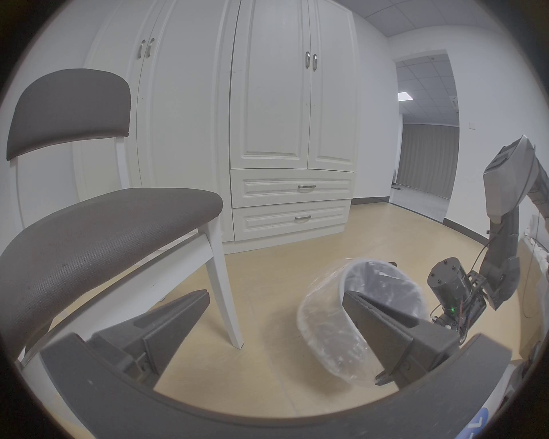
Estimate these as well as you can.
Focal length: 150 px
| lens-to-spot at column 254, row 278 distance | 0.64 metres |
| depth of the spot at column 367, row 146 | 1.49 metres |
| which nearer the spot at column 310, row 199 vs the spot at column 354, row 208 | The spot at column 310, row 199 |
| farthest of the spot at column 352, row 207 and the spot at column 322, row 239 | The spot at column 352, row 207 |
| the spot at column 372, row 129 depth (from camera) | 1.43 metres |
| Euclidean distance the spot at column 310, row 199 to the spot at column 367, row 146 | 1.37 metres |
